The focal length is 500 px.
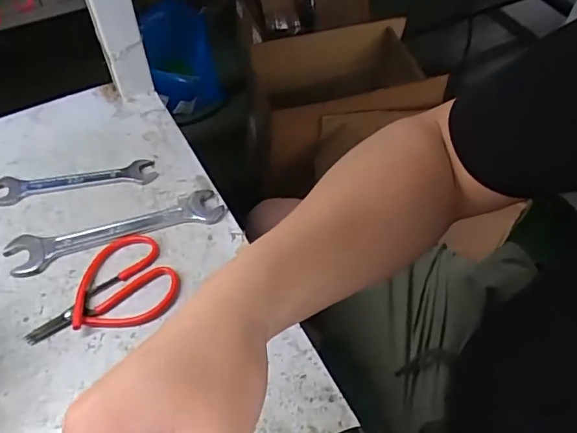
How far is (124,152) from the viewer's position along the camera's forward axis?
54.6 centimetres

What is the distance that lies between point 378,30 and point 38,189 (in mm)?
983

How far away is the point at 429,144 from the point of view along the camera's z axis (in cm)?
34.2

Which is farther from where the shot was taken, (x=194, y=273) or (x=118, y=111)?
(x=118, y=111)

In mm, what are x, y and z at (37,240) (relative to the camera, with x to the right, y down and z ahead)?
(-236, 22, 470)

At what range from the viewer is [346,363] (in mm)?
625

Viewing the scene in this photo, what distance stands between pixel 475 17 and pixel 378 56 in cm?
91.2

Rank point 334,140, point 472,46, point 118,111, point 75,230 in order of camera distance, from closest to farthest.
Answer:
point 75,230 → point 118,111 → point 334,140 → point 472,46

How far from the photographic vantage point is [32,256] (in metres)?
0.461

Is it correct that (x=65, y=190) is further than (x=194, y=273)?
Yes

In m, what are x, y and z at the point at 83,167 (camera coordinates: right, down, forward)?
(-0.218, -0.052, 0.531)

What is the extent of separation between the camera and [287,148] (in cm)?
101.5

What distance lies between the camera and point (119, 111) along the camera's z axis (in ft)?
1.921

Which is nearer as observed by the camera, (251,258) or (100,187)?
(251,258)

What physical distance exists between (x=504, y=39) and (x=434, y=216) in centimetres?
192.0

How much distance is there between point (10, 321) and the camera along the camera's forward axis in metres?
0.431

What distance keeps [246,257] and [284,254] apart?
0.022 m

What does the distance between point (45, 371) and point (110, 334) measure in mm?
56

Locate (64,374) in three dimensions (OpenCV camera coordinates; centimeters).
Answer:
(-18.2, 12.8, 40.4)

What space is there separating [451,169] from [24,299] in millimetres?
377

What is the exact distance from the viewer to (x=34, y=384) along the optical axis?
400 millimetres

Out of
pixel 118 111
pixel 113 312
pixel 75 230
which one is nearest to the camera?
pixel 113 312

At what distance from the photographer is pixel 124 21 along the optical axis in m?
0.523
